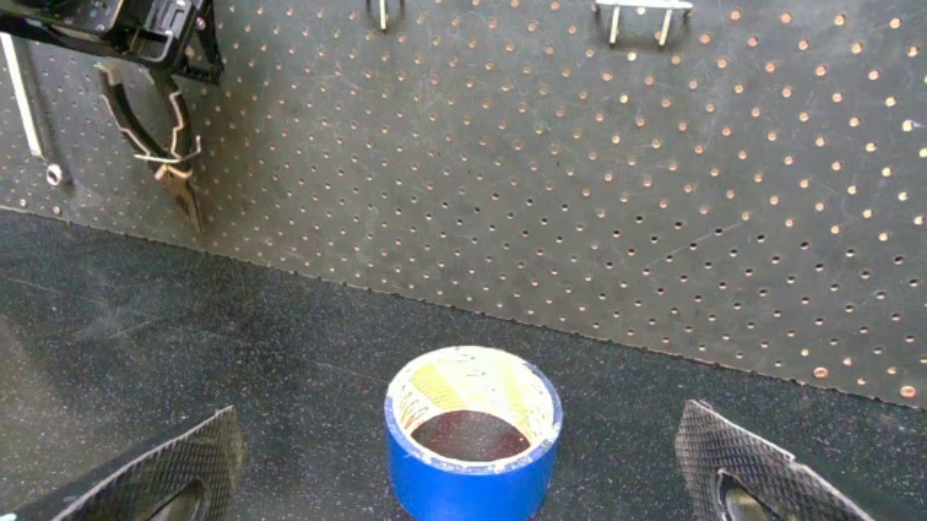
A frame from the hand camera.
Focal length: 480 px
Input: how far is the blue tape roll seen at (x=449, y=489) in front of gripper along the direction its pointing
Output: about 6.7 cm
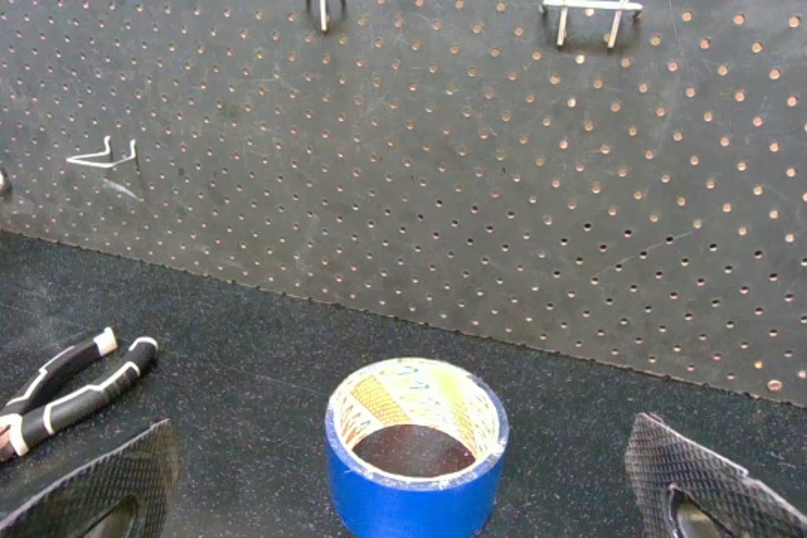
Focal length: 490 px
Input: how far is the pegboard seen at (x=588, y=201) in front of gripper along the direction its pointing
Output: about 23.7 cm
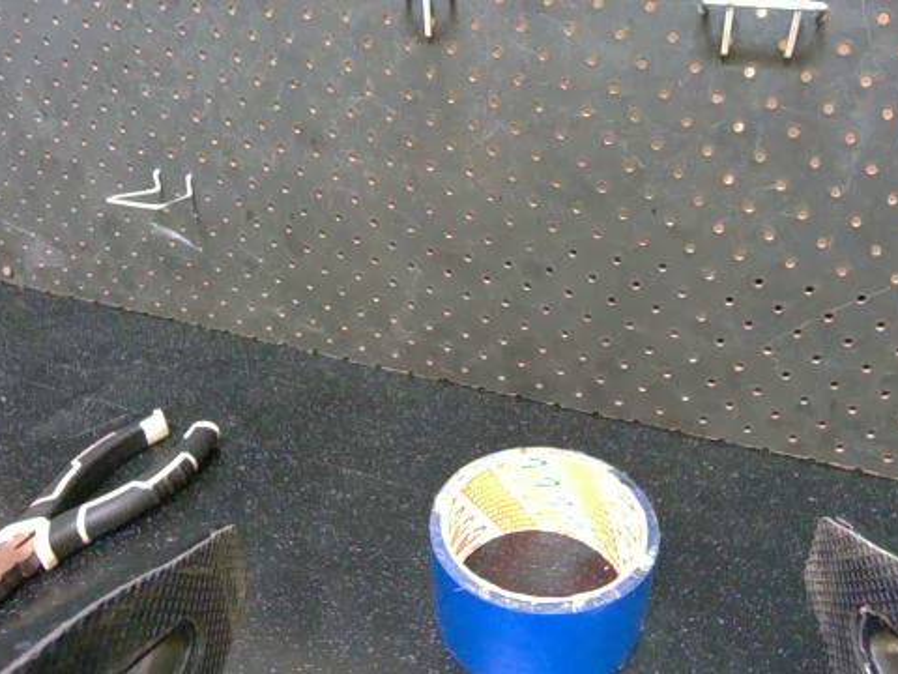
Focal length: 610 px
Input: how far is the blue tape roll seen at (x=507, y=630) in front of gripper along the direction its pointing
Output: about 6.8 cm
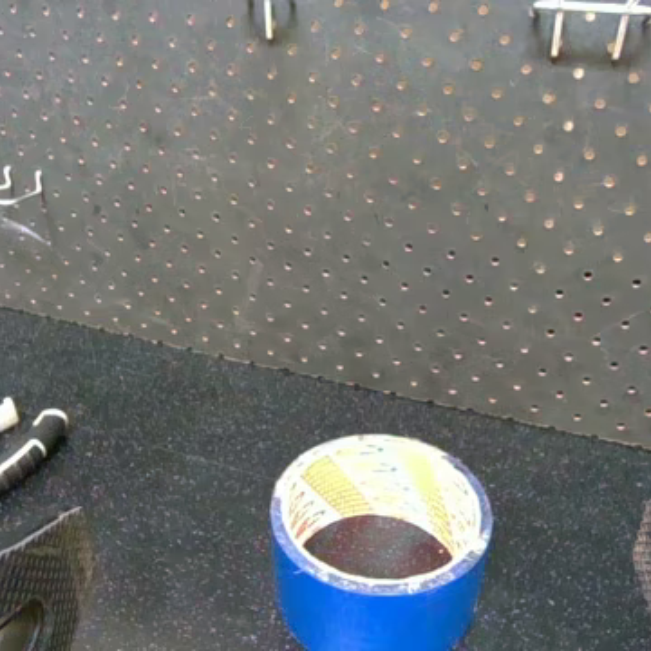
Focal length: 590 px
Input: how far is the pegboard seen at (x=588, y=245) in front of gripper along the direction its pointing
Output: about 23.7 cm
